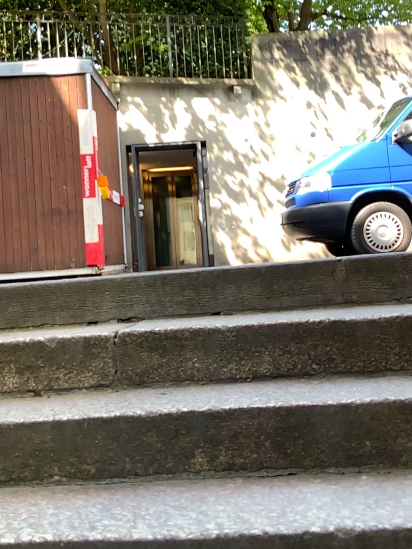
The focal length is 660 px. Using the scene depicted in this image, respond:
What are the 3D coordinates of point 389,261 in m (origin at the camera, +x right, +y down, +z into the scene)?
(0.61, -0.04, 2.19)

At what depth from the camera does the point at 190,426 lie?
166cm

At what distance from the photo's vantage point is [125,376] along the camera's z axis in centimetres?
198

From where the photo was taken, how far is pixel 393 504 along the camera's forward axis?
4.49ft

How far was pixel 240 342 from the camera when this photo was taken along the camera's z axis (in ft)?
6.34

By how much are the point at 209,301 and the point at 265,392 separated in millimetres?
577

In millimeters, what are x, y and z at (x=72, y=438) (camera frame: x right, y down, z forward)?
(-331, 406, 1702)

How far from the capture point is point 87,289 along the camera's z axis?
2.35m

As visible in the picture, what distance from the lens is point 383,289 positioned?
2160 mm

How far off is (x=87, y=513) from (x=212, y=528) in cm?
30

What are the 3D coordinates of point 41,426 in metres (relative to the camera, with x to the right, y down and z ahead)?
(-0.41, 0.38, 1.71)

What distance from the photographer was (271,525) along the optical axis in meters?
1.34

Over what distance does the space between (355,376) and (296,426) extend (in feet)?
1.08

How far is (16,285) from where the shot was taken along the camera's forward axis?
2.42 metres

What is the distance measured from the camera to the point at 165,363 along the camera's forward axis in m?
1.96
